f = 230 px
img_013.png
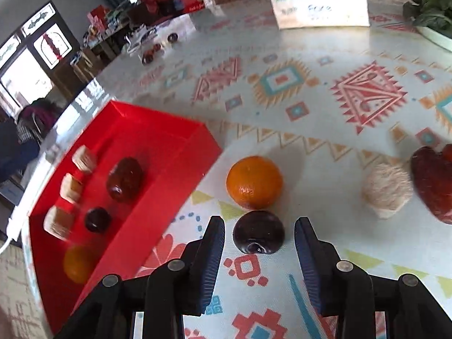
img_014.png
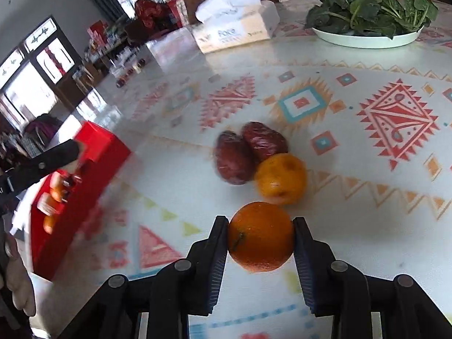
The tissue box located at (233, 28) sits 32.5 cm from the camera.
